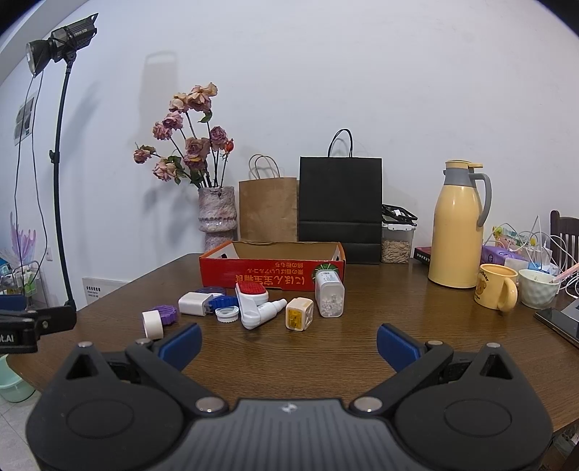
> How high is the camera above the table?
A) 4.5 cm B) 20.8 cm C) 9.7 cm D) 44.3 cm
B
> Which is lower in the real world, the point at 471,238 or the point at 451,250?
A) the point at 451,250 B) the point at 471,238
A
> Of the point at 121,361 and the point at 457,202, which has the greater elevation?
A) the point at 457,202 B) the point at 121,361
A
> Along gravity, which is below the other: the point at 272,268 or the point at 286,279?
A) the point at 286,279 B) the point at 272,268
A
